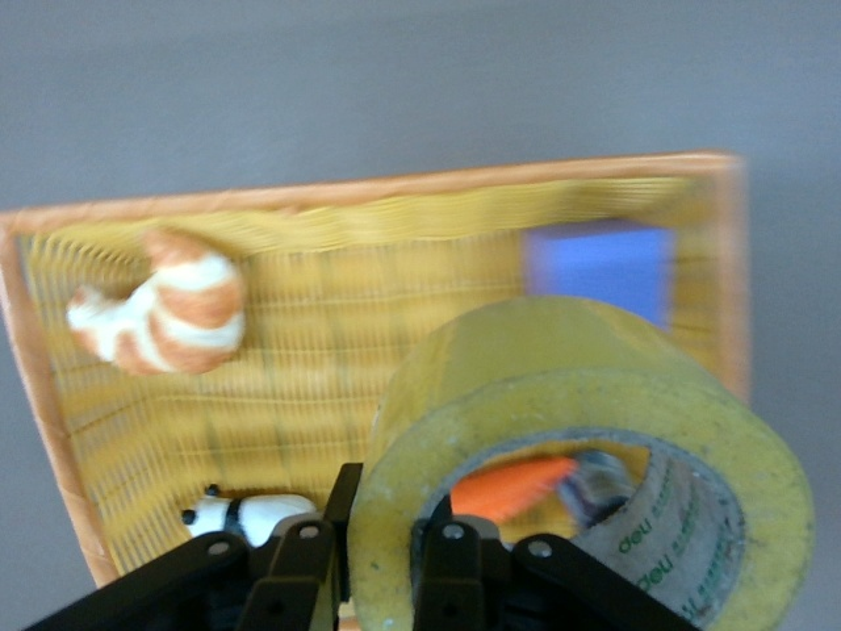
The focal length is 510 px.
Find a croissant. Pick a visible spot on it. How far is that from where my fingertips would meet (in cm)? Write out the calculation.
Where the fingertips would meet: at (392, 513), depth ~ 16.4 cm
Croissant: at (179, 322), depth ~ 28.7 cm
Forward = object depth - fingertip depth = 28.7 - 16.4 = 12.3 cm
Right of the fingertips ~ -12.8 cm
Down from the fingertips ~ -6.1 cm
Distance = sqrt(forward**2 + right**2 + down**2) = sqrt(12.3**2 + (-12.8)**2 + (-6.1)**2) = 18.8 cm
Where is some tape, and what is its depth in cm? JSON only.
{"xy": [576, 373], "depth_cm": 10.8}
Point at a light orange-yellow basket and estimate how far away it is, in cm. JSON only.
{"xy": [355, 268], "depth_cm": 33.0}
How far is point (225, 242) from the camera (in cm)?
30.6
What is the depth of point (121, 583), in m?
0.098
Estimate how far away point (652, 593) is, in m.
0.154
